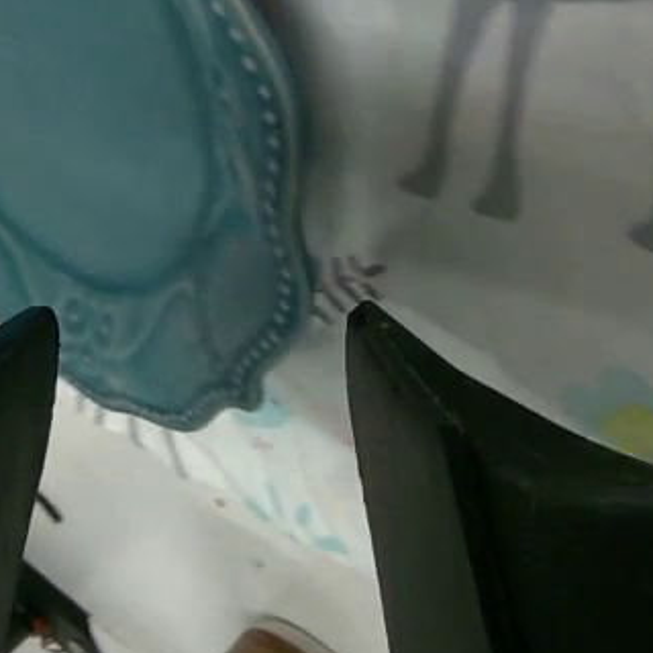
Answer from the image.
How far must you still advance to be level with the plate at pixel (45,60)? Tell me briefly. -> I'd say 0.070m.
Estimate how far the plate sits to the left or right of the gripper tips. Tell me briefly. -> Probably 0.038m to the left.
